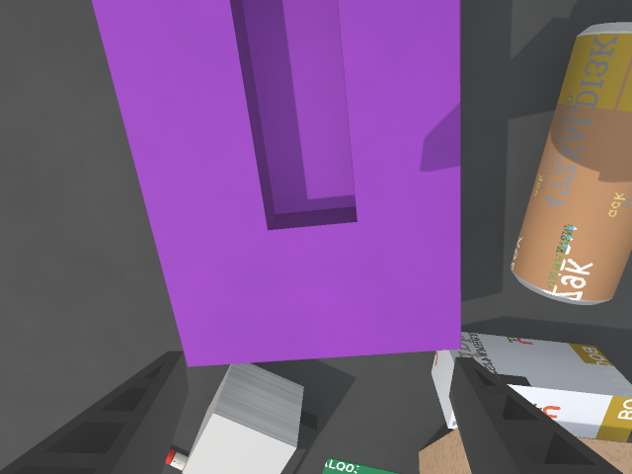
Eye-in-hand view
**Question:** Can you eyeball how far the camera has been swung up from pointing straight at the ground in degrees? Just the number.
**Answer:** 21

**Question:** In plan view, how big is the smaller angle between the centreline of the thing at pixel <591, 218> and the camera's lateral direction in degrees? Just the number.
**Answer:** 84

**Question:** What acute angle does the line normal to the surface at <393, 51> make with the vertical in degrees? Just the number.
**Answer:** 0

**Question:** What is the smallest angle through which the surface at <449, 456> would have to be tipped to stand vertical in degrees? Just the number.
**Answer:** 0

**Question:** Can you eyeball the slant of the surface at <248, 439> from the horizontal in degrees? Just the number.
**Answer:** 0

